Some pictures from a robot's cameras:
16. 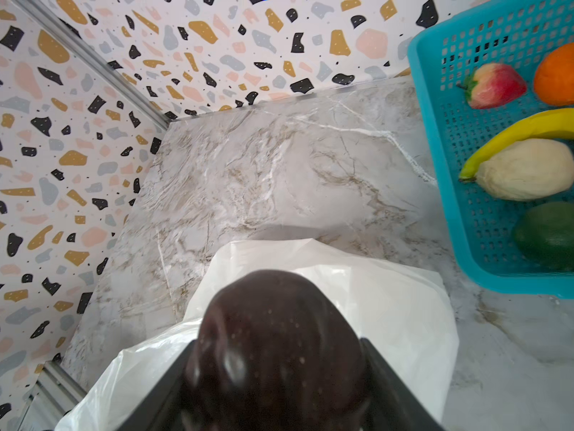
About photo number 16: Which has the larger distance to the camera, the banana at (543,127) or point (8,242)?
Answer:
point (8,242)
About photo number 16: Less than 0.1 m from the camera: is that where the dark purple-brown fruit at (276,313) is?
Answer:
yes
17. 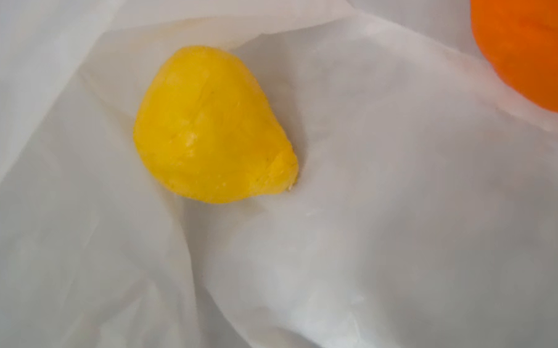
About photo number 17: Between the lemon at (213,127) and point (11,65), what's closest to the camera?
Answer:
the lemon at (213,127)
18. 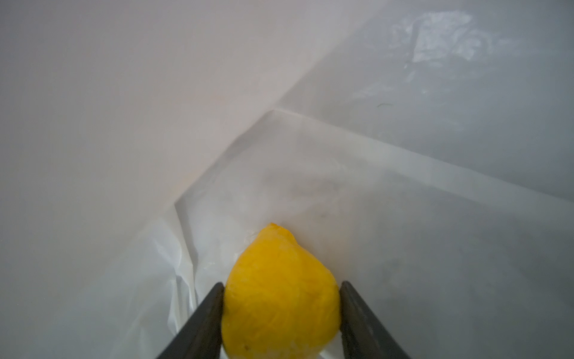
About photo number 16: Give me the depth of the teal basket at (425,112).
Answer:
0.309 m
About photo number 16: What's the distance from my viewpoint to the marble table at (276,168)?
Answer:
0.525 m
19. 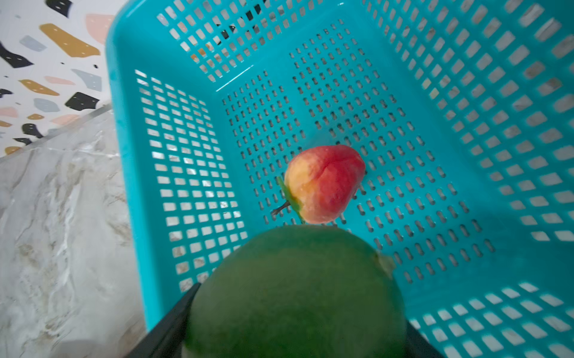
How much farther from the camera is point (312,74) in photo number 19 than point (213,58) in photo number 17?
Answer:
0.072 m
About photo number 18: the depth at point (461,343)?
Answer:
0.093 m
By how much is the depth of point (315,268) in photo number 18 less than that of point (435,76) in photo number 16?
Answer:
0.302 m
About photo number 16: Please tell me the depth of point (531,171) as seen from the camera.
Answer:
0.276 m
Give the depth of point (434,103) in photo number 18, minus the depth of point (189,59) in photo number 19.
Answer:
-0.113 m
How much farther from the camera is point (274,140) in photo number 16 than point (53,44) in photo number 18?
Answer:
0.289 m
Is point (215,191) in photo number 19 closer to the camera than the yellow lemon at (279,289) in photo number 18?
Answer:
no
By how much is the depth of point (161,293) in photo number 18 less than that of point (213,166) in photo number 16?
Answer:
0.472 m
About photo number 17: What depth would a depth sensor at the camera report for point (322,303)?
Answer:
0.161 m
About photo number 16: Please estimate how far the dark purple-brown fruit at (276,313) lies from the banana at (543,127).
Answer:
0.427 m
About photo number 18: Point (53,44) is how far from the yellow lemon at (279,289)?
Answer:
0.421 m
